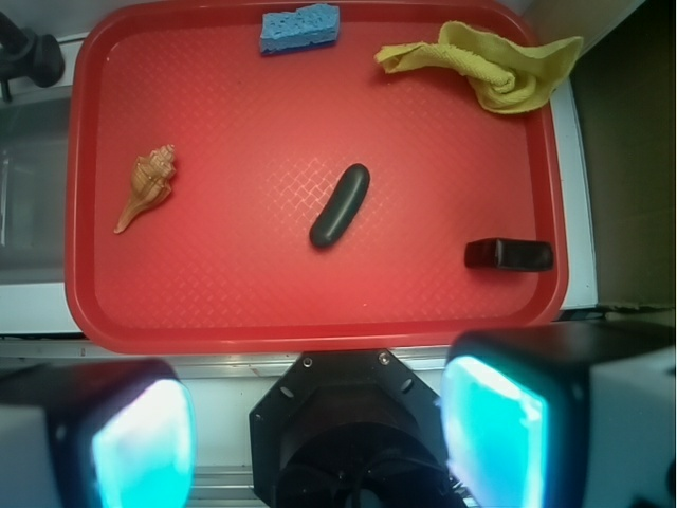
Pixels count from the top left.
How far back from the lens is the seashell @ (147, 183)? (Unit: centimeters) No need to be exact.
27

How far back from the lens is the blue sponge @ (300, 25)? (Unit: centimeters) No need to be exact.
28

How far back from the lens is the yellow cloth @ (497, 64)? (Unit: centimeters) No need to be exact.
27

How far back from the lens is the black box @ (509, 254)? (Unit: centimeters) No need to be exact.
24

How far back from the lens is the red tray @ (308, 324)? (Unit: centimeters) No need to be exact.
28

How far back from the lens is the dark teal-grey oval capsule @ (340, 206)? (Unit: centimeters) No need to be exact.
27

